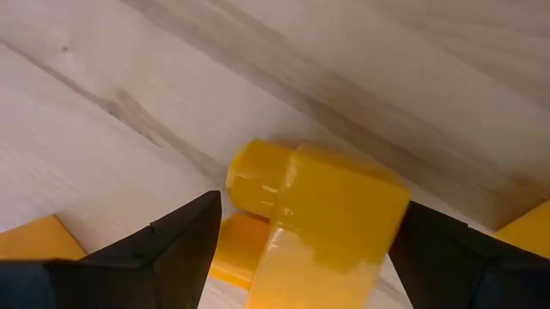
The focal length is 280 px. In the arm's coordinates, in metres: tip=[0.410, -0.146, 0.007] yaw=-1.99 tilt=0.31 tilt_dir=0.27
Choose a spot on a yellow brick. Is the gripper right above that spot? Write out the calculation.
Yellow brick: at (322, 218)
Where the gripper would land: (302, 205)
Offset right in the picture ≈ 0.009 m
Offset up in the picture ≈ 0.003 m
Picture right, in the arm's axes = (cos(yaw), sin(yaw)) = (cos(-1.99), sin(-1.99)) = (-0.407, -0.913)
Picture up, in the arm's axes = (-sin(yaw), cos(yaw)) = (0.913, -0.407)
Move = offset right × picture right + offset up × picture up = 0.009 × (-0.407, -0.913) + 0.003 × (0.913, -0.407) = (-0.001, -0.009) m
Goal = tip + move = (0.410, -0.146) + (-0.001, -0.009) = (0.409, -0.155) m
Length of the move = √((-0.001)² + (-0.009)²) = 0.009 m
Lined up (within 0.02 m)? 0.009 < 0.02, so yes
